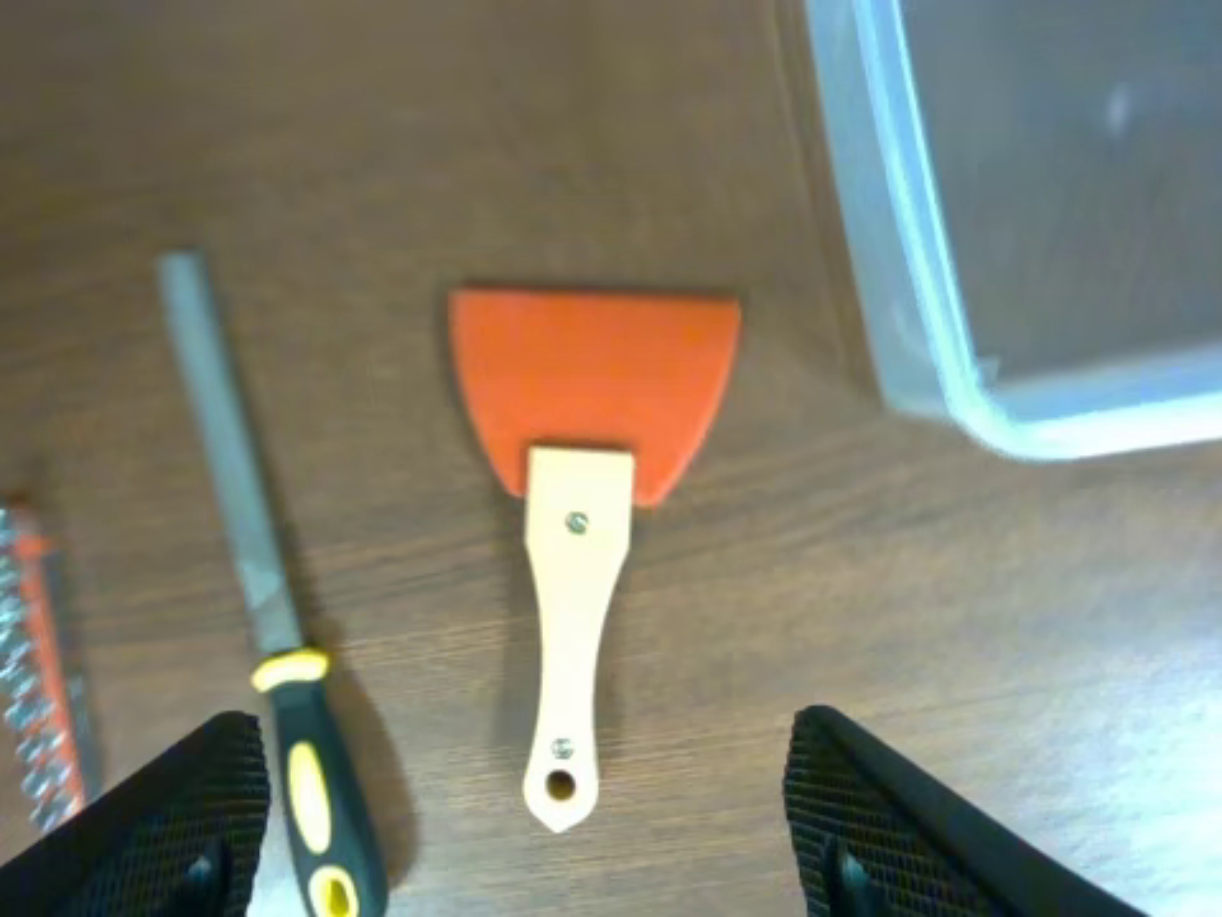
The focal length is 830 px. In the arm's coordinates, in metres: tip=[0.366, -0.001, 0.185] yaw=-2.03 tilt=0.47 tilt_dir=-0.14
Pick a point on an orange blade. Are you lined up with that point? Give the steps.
Orange blade: pixel (589, 368)
Spot straight below the gripper: (614, 560)
Offset right in the picture ≈ -0.010 m
Offset up in the picture ≈ 0.064 m
Picture right, in the arm's axes = (cos(yaw), sin(yaw)) = (cos(-2.03), sin(-2.03)) = (-0.443, -0.896)
Picture up, in the arm's axes = (-sin(yaw), cos(yaw)) = (0.896, -0.443)
Move = offset right * picture right + offset up * picture up = -0.010 * (-0.443, -0.896) + 0.064 * (0.896, -0.443) = (0.062, -0.019) m
New position = tip + move = (0.366, -0.001) + (0.062, -0.019) = (0.428, -0.020) m
Distance to move = sqrt(0.062^2 + (-0.019)^2) = 0.065 m
Lined up (within 0.02 m)? 0.065 >= 0.02, so no
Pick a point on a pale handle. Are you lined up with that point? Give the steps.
Pale handle: pixel (576, 495)
Spot straight below the gripper: (614, 560)
Offset right in the picture ≈ -0.012 m
Offset up in the picture ≈ 0.022 m
Picture right, in the arm's axes = (cos(yaw), sin(yaw)) = (cos(-2.03), sin(-2.03)) = (-0.443, -0.896)
Picture up, in the arm's axes = (-sin(yaw), cos(yaw)) = (0.896, -0.443)
Move = offset right * picture right + offset up * picture up = -0.012 * (-0.443, -0.896) + 0.022 * (0.896, -0.443) = (0.025, 0.001) m
New position = tip + move = (0.366, -0.001) + (0.025, 0.001) = (0.391, 0.000) m
Distance to move = sqrt(0.025^2 + 0.001^2) = 0.025 m
Lined up (within 0.02 m)? 0.025 >= 0.02, so no
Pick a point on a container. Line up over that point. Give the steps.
Container: pixel (1085, 149)
Spot straight below the gripper: (614, 560)
Offset right in the picture ≈ 0.148 m
Offset up in the picture ≈ 0.134 m
Picture right, in the arm's axes = (cos(yaw), sin(yaw)) = (cos(-2.03), sin(-2.03)) = (-0.443, -0.896)
Picture up, in the arm's axes = (-sin(yaw), cos(yaw)) = (0.896, -0.443)
Move = offset right * picture right + offset up * picture up = 0.148 * (-0.443, -0.896) + 0.134 * (0.896, -0.443) = (0.055, -0.192) m
New position = tip + move = (0.366, -0.001) + (0.055, -0.192) = (0.421, -0.193) m
Distance to move = sqrt(0.055^2 + (-0.192)^2) = 0.200 m
Already lined up (within 0.02 m)? 0.200 >= 0.02, so no
